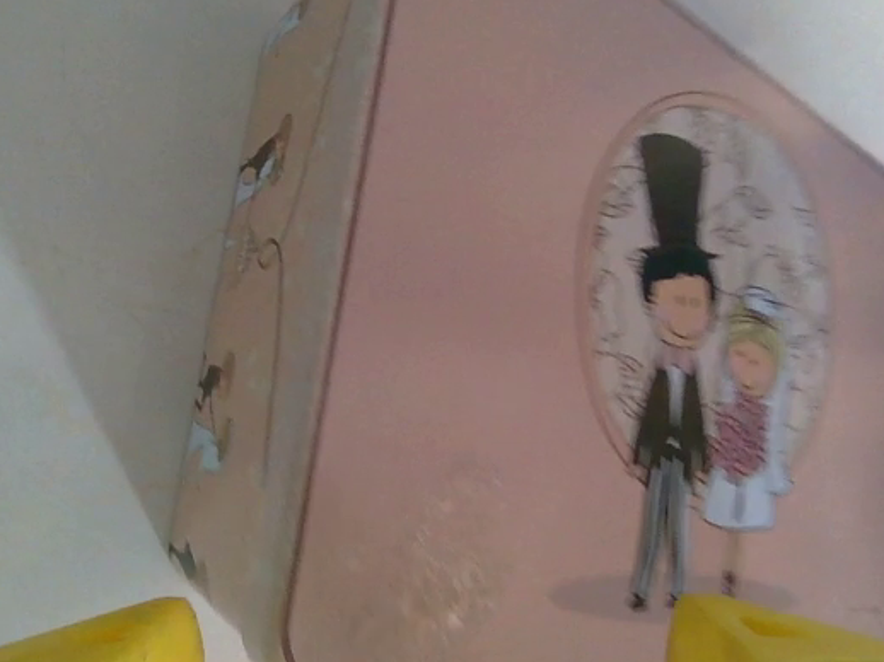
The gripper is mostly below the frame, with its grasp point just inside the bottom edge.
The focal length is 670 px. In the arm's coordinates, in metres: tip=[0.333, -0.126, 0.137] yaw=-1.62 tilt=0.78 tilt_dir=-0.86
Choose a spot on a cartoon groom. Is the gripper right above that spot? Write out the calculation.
Cartoon groom: pixel (669, 458)
Where the gripper would land: (327, 585)
Offset right in the image ≈ 0.097 m
Offset up in the image ≈ 0.019 m
Image right, in the arm's axes = (cos(yaw), sin(yaw)) = (cos(-1.62), sin(-1.62)) = (-0.049, -0.999)
Image up, in the arm's axes = (-sin(yaw), cos(yaw)) = (0.999, -0.049)
Move = offset right × image right + offset up × image up = 0.097 × (-0.049, -0.999) + 0.019 × (0.999, -0.049) = (0.014, -0.098) m
Goal = tip + move = (0.333, -0.126) + (0.014, -0.098) = (0.347, -0.224) m
Distance to move = √(0.014² + (-0.098)²) = 0.099 m
Lined up (within 0.02 m)? 0.099 ≥ 0.02, so no
